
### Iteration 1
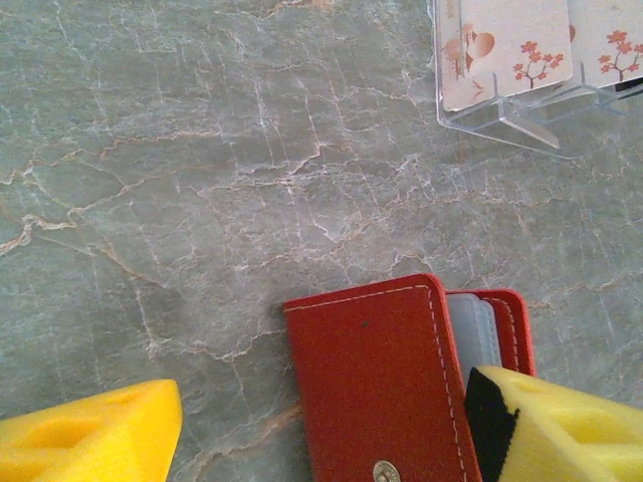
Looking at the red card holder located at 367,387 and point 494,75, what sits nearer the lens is the red card holder located at 367,387.
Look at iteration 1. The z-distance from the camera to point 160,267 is 135 millimeters.
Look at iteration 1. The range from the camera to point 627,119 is 266 millimeters.

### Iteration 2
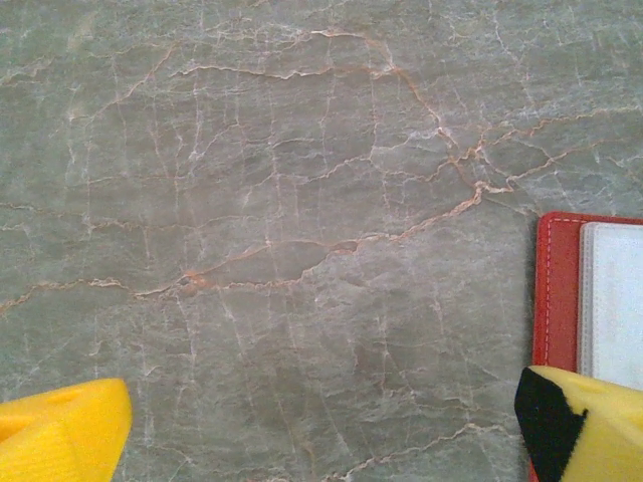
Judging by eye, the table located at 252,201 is 171 millimeters from the camera.
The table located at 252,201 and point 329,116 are 50 millimeters apart.
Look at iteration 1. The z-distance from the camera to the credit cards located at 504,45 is 181 millimeters.

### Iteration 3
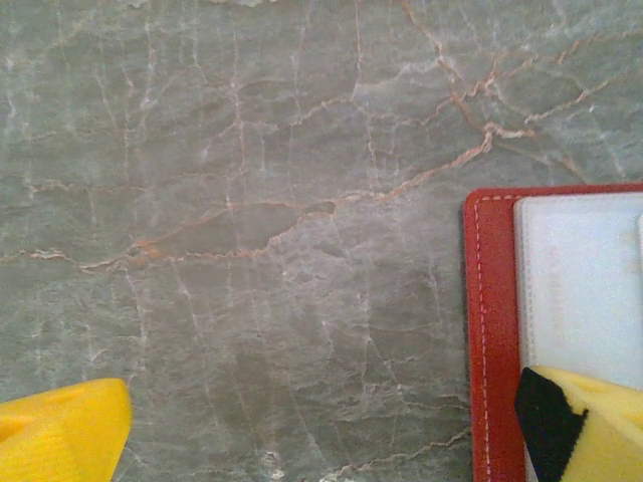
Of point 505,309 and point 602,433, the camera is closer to point 602,433.
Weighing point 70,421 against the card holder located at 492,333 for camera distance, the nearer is point 70,421.
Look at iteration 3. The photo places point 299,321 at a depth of 128 millimeters.
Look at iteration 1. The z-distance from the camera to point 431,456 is 103 millimeters.
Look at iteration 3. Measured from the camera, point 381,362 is 122 millimeters away.
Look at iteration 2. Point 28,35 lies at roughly 206 millimeters from the camera.
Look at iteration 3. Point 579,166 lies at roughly 118 millimeters from the camera.
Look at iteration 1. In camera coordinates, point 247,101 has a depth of 156 millimeters.
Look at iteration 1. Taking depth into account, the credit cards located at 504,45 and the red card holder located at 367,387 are 165 millimeters apart.
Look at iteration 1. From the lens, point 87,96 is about 133 millimeters away.
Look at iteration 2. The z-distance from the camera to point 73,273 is 177 millimeters.
